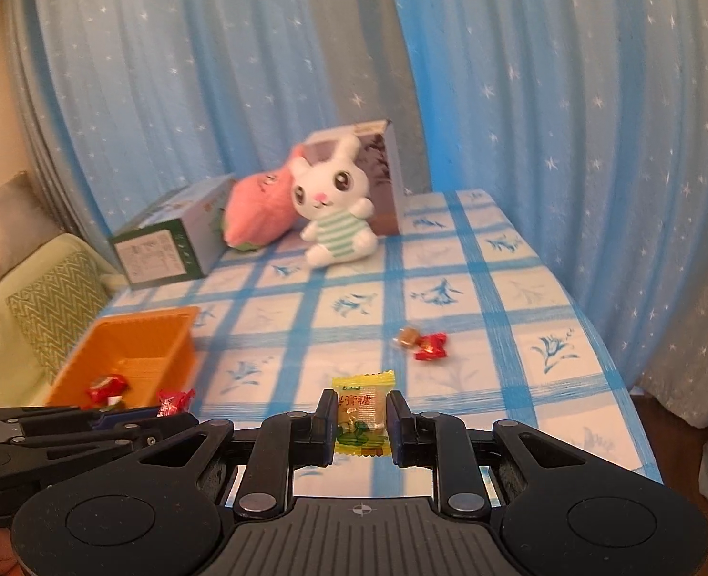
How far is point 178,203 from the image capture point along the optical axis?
651 millimetres

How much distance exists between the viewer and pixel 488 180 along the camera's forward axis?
2.364ft

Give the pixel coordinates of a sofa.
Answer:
[34, 294]

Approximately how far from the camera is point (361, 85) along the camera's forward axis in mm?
631

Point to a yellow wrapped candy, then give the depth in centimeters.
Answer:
(363, 413), 13.2 centimeters

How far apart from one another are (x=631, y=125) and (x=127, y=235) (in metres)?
1.020

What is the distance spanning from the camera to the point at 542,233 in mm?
726

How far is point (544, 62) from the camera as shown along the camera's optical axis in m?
0.517

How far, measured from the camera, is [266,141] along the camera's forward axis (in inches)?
32.63

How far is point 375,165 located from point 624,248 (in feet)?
2.050

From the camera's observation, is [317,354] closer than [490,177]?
Yes

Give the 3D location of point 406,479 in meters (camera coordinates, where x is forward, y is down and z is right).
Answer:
(0.262, 0.157, 0.043)

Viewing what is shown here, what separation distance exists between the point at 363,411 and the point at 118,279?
1.439 meters

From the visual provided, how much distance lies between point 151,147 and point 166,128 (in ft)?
0.450

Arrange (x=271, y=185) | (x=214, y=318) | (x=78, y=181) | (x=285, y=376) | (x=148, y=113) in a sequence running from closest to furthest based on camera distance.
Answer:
(x=285, y=376), (x=214, y=318), (x=271, y=185), (x=148, y=113), (x=78, y=181)

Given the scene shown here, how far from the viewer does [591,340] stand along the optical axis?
0.331 metres

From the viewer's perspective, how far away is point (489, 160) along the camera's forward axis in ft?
2.292

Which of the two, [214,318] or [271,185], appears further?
[271,185]

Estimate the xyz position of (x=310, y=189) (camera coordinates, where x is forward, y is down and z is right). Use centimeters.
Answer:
(51.6, -14.7, -6.5)
